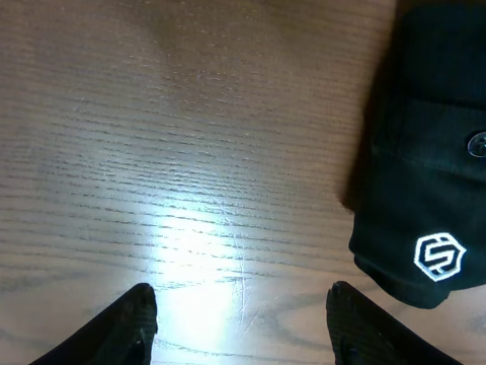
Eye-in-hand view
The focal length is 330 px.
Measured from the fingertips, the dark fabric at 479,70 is 136 mm away.
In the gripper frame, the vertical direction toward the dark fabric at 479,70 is up.
